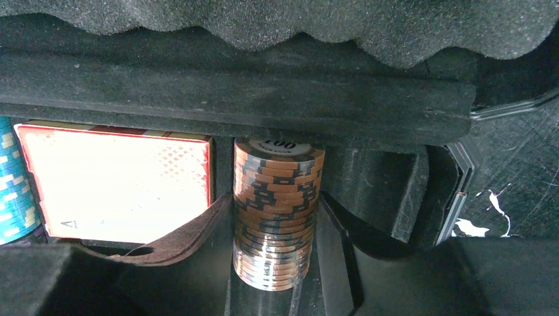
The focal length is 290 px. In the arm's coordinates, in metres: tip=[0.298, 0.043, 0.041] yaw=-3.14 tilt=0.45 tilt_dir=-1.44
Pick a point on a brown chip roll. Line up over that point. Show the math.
Brown chip roll: at (275, 218)
Spot straight below the gripper: (276, 197)
Error right in the image ≈ 0.002 m
Error up in the image ≈ 0.006 m, ignoring height (the point only appears below the landing spot because of the viewpoint)
Image right, in the arm's axes = (cos(yaw), sin(yaw)) = (cos(-3.14), sin(-3.14)) = (-1.000, -0.002)
Image up, in the arm's axes = (-sin(yaw), cos(yaw)) = (0.002, -1.000)
Move = error right × image right + error up × image up = 0.002 × (-1.000, -0.002) + 0.006 × (0.002, -1.000) = (-0.002, -0.006) m
New position = tip + move = (0.298, 0.043) + (-0.002, -0.006) = (0.296, 0.037) m
Distance to move = √((-0.002)² + (-0.006)²) = 0.006 m
Lined up to begin with (within 0.02 m)? 0.006 < 0.02, so yes
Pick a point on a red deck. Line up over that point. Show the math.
Red deck: at (118, 181)
Spot straight below the gripper: (276, 197)
Error right in the image ≈ -0.079 m
Error up in the image ≈ 0.011 m
Image right, in the arm's axes = (cos(yaw), sin(yaw)) = (cos(-3.14), sin(-3.14)) = (-1.000, -0.002)
Image up, in the arm's axes = (-sin(yaw), cos(yaw)) = (0.002, -1.000)
Move = error right × image right + error up × image up = -0.079 × (-1.000, -0.002) + 0.011 × (0.002, -1.000) = (0.079, -0.011) m
New position = tip + move = (0.298, 0.043) + (0.079, -0.011) = (0.377, 0.032) m
Distance to move = √(0.079² + (-0.011)²) = 0.080 m
Lined up to begin with (within 0.02 m)? 0.080 ≥ 0.02, so no
